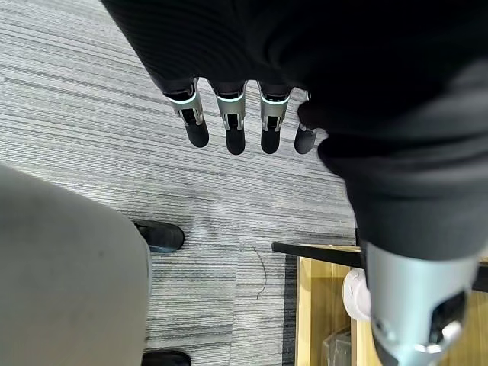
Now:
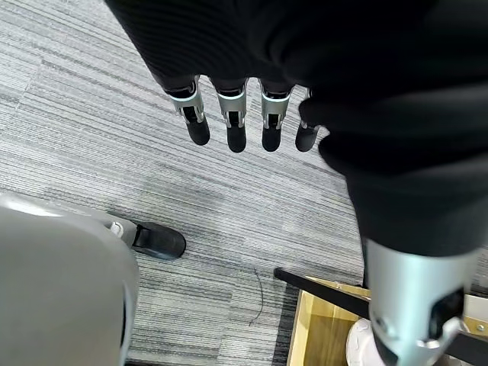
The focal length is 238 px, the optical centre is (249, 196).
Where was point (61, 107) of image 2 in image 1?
[34, 122]
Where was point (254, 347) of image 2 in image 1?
[264, 317]
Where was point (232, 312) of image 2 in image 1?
[239, 289]
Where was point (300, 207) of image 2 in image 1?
[287, 183]
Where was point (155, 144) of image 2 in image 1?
[135, 144]
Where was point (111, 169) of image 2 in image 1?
[97, 175]
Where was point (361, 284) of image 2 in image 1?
[355, 244]
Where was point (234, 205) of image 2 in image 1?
[224, 191]
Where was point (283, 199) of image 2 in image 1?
[269, 177]
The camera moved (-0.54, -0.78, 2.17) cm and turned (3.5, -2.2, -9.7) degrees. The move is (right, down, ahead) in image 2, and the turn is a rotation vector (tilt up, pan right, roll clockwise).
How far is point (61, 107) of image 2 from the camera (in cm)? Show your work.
Same point in image 1: (34, 122)
Lens distortion: small
Corrected for the turn = (34, 122) rotated by (-3.5, 2.2, 9.7) degrees = (68, 107)
Disparity in x = 68 - 61 = 7 px, too small to triangulate
Estimated depth ≈ 50.2 cm
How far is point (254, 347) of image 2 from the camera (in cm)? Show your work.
Same point in image 1: (264, 317)
Lens distortion: small
Corrected for the turn = (264, 317) rotated by (-3.5, 2.2, 9.7) degrees = (251, 338)
Disparity in y = 338 - 347 = -9 px, too small to triangulate
Estimated depth ≈ 58.7 cm
